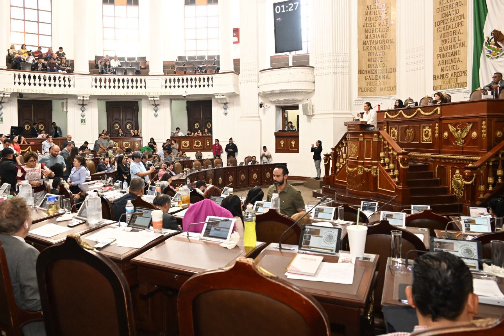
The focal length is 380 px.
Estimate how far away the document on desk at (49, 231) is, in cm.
356.6
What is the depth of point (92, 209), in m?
3.815
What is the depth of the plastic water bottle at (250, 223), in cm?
296.7
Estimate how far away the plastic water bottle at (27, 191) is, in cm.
505.5
